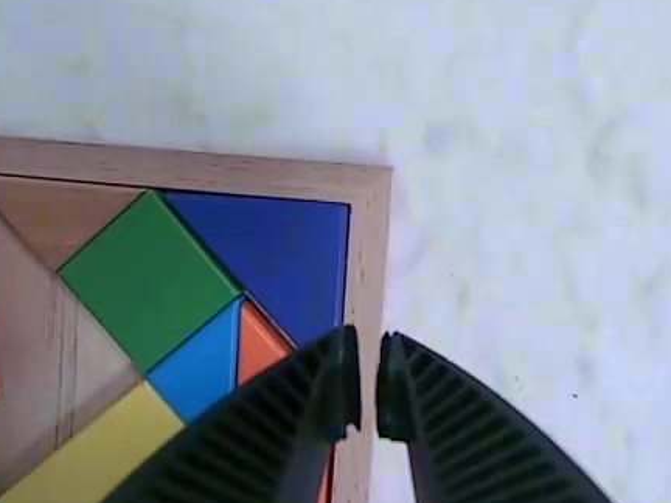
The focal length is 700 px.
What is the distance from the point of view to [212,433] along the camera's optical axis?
0.103 metres

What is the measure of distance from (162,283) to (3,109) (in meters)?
0.067

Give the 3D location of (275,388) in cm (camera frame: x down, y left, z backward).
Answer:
(2.2, 1.0, -11.5)

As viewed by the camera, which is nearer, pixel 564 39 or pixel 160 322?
pixel 564 39

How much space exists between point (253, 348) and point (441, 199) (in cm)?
6.3

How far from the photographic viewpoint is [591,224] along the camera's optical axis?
0.573 feet

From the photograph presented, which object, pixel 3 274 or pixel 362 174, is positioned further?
pixel 3 274

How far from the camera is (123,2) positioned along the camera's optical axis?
0.190m

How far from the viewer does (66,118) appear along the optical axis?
197 mm

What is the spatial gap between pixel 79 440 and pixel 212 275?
6.1cm

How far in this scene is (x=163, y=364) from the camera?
192 millimetres

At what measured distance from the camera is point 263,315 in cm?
18.6

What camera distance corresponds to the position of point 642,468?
184 millimetres

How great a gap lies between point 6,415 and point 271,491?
14.4 cm

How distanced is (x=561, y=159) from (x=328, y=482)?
0.108 metres

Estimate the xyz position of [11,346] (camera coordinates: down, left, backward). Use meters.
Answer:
(0.027, 0.091, -0.206)

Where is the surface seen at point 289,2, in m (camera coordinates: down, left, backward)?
(-0.063, 0.011, -0.178)

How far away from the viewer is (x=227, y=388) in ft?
0.626

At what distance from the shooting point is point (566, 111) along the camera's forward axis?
0.171 meters

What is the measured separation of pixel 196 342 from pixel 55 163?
0.060 meters
